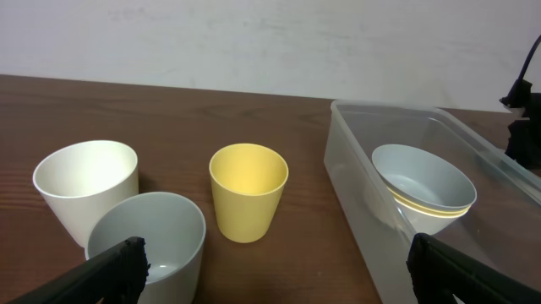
### With pixel x increasing to the right, is the image centre's x minus the white cup at (85,176)'s x-coordinate positive or negative?
positive

### If the wrist turned the camera away from the white cup at (85,176), would it be turning left or right?
right

